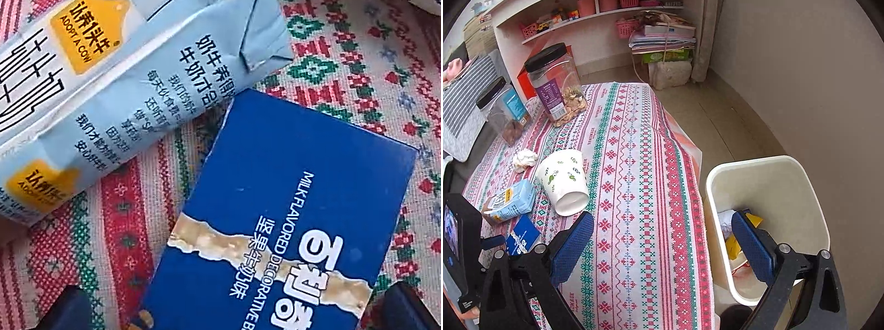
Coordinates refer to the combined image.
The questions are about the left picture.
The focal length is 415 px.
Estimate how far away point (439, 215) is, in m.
0.12
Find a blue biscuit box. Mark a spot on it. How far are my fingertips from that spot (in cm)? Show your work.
Where the fingertips would meet: pixel (234, 289), depth ≈ 13.1 cm
Blue biscuit box: pixel (270, 267), depth ≈ 10.3 cm
Forward = object depth − fingertip depth = 10.3 − 13.1 = -2.8 cm
Right of the fingertips ≈ 0.9 cm
Down from the fingertips ≈ -1.3 cm
Total distance = √(forward² + right² + down²) = √((-2.8)² + 0.9² + (-1.3)²) = 3.2 cm
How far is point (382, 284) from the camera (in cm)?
11.7
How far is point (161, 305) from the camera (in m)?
0.10
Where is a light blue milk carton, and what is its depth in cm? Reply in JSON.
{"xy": [89, 87], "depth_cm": 9.0}
